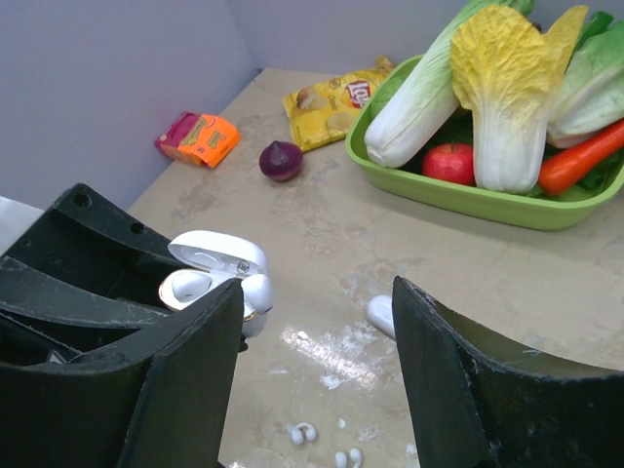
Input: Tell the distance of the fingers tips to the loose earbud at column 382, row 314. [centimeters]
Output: 32.5
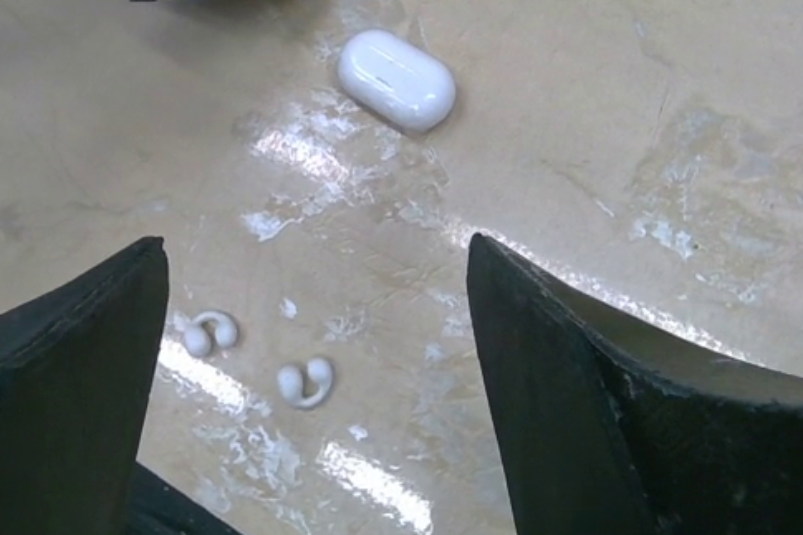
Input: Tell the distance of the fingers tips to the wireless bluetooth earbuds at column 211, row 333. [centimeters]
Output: 21.6
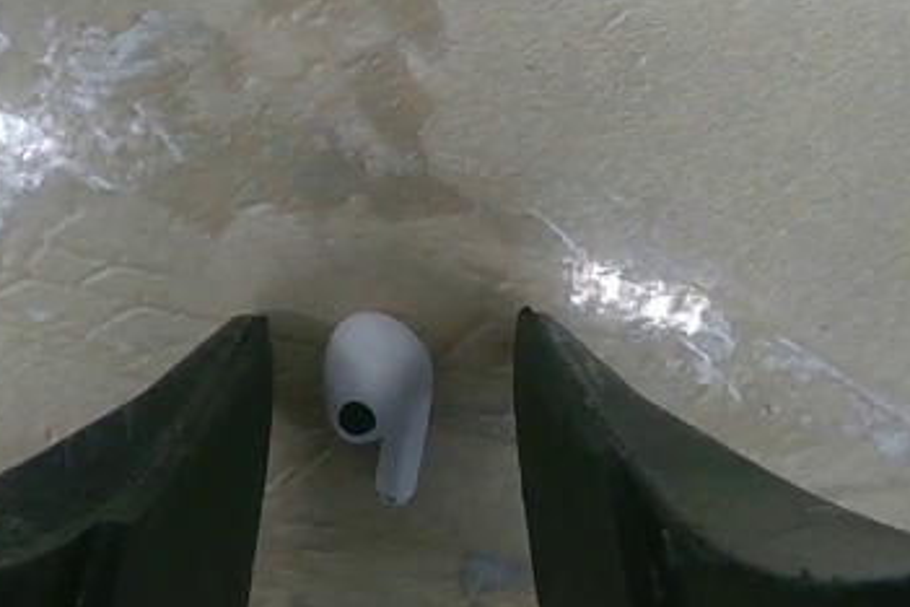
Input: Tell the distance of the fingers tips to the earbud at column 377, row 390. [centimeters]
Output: 0.9
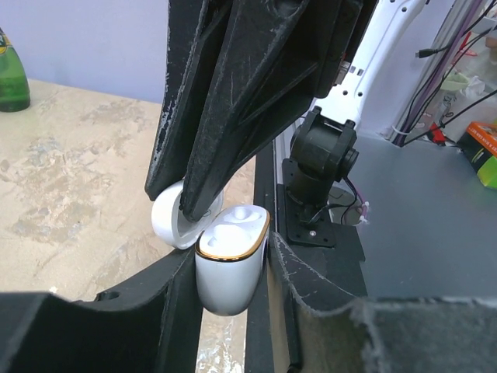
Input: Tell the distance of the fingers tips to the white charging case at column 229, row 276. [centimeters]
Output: 4.5
